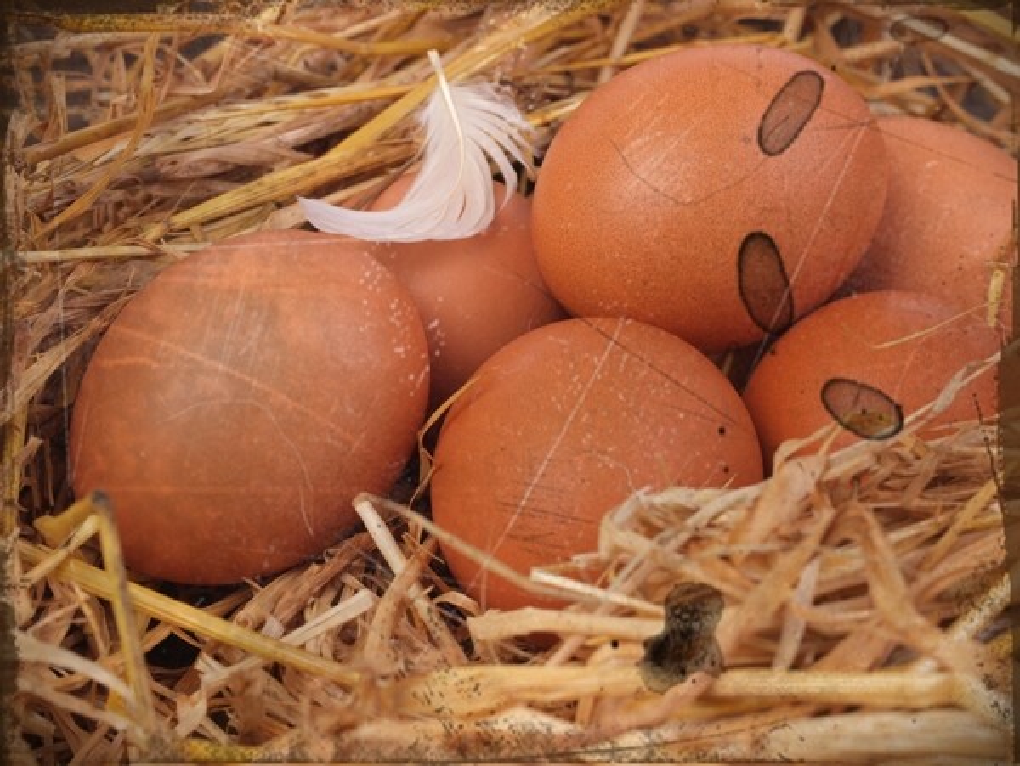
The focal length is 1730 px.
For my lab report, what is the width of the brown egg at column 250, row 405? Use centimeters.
4.3 centimeters, roughly.
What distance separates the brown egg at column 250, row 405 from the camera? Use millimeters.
Around 235 millimeters.
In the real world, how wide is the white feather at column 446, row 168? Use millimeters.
Looks like 19 millimeters.
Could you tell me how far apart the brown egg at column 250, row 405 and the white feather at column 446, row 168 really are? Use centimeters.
That's roughly 5.2 centimeters.
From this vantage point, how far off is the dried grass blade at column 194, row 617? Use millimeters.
235 millimeters from the camera.
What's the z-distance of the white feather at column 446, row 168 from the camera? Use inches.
I'd estimate 10.4 inches.
